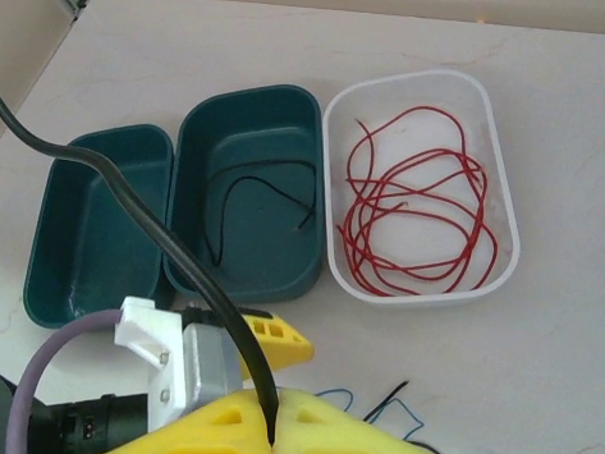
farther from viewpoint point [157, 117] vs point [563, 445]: point [157, 117]
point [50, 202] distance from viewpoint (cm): 57.6
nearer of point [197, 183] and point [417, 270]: point [417, 270]
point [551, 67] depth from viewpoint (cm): 57.6
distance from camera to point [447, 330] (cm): 47.9
